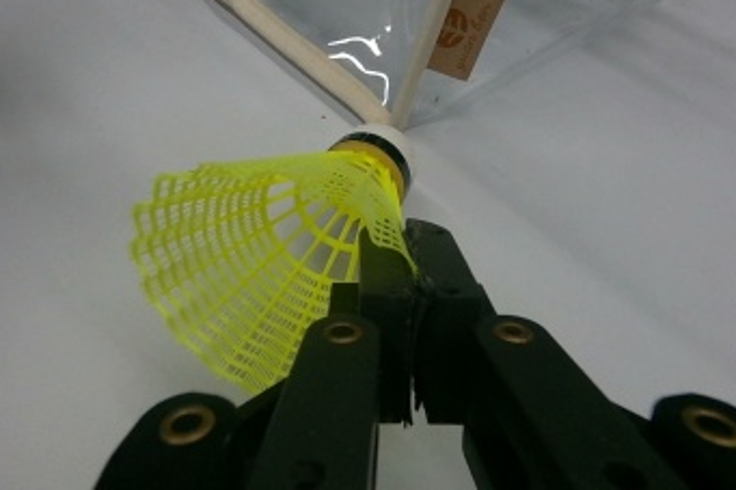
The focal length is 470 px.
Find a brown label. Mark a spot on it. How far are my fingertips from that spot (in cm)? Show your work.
Where the fingertips would meet: pixel (399, 257), depth ≈ 11.2 cm
Brown label: pixel (467, 16), depth ≈ 16.0 cm
Ahead = object depth - fingertip depth = 16.0 - 11.2 = 4.8 cm
Right of the fingertips ≈ 2.7 cm
Down from the fingertips ≈ -8.0 cm
Total distance = sqrt(ahead^2 + right^2 + down^2) = sqrt(4.8^2 + 2.7^2 + (-8.0)^2) = 9.7 cm
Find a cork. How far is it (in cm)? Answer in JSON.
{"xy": [374, 147], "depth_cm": 11.2}
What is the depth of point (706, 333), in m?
0.145
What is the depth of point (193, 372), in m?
0.126
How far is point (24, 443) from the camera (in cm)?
11.3
